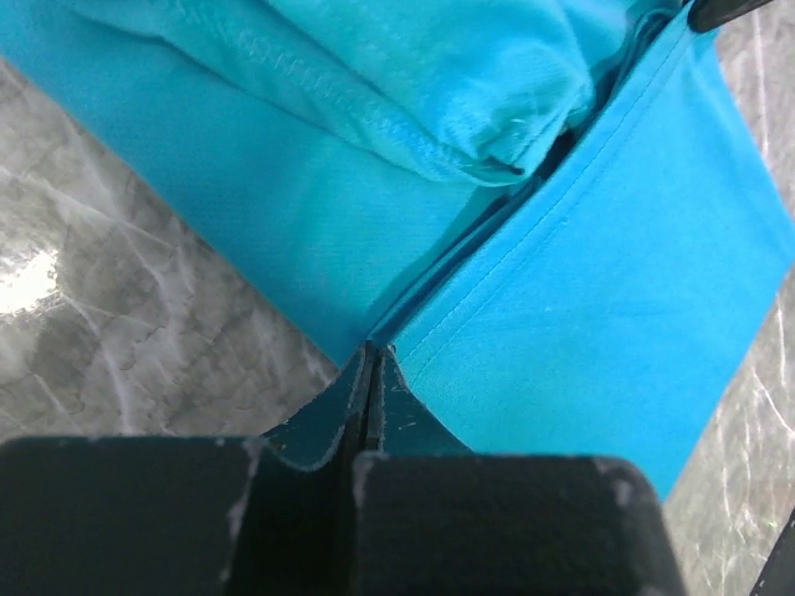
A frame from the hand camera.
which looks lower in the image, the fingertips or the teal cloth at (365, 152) The fingertips
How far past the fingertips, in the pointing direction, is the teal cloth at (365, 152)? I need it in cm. 5.1cm
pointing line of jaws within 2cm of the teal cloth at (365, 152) No
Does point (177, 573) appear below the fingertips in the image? Yes
